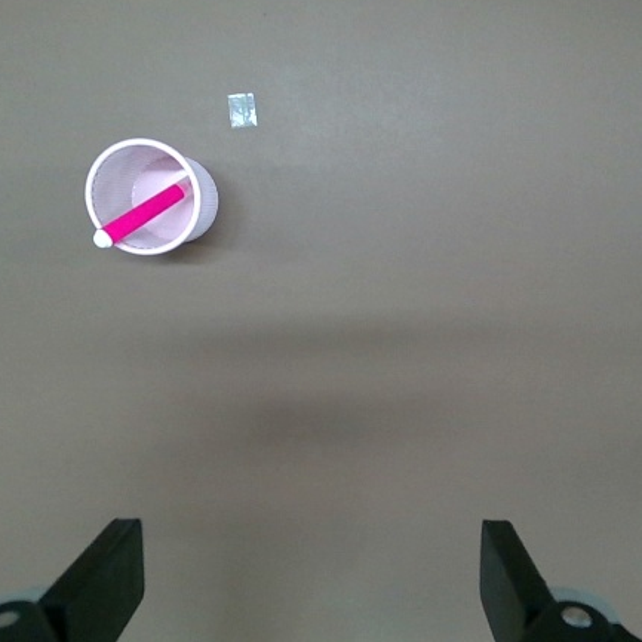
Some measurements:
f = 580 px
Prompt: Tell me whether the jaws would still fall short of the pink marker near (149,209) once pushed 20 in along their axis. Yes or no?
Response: No

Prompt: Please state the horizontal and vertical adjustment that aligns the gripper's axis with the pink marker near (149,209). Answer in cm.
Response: 16.0 to the left, 12.3 up

